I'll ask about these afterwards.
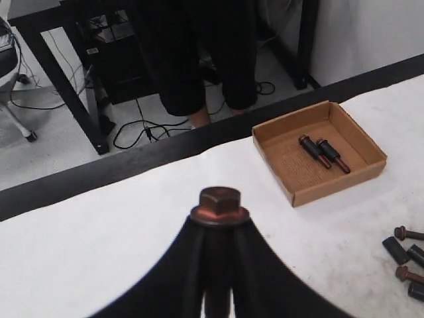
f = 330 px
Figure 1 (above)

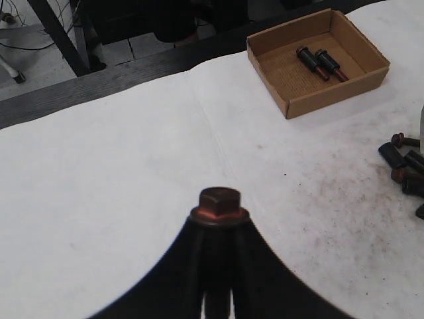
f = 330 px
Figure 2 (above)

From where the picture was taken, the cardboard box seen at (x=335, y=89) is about 45.2 cm away.
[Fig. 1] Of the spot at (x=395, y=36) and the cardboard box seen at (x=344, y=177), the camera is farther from the spot at (x=395, y=36).
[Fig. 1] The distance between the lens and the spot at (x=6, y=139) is 172.1 cm.
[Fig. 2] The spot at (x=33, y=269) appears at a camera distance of 39.5 cm.
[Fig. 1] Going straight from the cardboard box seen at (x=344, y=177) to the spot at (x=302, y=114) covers 14.7 cm.
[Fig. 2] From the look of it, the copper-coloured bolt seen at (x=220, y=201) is 10.6 cm from the camera.
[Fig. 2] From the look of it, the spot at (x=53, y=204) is 44.1 cm from the camera.
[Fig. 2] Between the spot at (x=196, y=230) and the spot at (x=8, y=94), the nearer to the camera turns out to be the spot at (x=196, y=230).
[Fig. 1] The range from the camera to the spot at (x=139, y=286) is 7.1 cm.
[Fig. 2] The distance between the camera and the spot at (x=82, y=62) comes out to 138.3 cm.
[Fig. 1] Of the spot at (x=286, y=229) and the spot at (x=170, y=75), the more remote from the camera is the spot at (x=170, y=75).
